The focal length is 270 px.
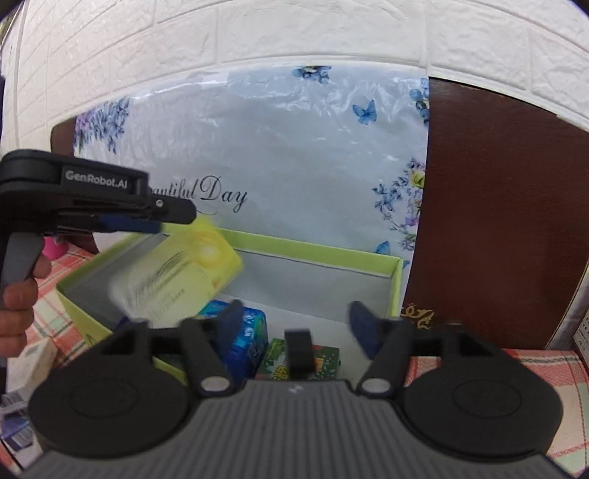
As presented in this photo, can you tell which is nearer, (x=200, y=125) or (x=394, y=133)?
(x=394, y=133)

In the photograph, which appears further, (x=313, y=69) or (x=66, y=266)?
(x=66, y=266)

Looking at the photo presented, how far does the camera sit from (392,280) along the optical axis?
0.716 ft

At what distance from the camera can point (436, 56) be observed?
0.557ft

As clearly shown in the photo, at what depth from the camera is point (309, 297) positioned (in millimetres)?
270

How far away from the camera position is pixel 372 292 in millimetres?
240

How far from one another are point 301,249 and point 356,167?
8.9 cm

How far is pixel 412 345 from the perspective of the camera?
2.99 inches

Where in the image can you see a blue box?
[247,331]

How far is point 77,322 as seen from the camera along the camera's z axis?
0.599 feet

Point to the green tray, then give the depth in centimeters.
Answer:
[316,248], 24.4 centimeters

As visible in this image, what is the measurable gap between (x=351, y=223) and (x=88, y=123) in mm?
398

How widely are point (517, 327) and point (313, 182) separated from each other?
0.266m

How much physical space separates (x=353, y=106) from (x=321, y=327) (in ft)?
0.683

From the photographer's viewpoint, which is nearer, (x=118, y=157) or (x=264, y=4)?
(x=264, y=4)

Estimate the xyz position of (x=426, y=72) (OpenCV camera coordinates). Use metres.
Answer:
(0.109, -0.138, 0.178)

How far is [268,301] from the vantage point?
0.293 m

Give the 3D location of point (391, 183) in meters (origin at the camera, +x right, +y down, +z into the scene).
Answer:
(0.077, -0.044, 0.208)

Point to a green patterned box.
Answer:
(320, 359)

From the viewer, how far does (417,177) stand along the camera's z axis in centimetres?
19.9
